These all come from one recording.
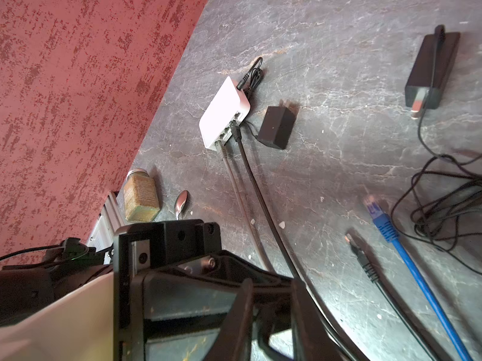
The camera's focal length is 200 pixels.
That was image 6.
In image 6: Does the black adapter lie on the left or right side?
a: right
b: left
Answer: a: right
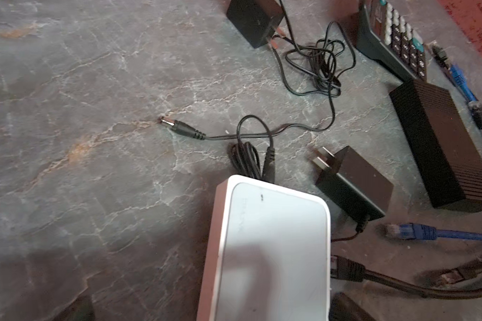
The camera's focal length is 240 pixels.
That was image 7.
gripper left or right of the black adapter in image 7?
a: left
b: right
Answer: a: left
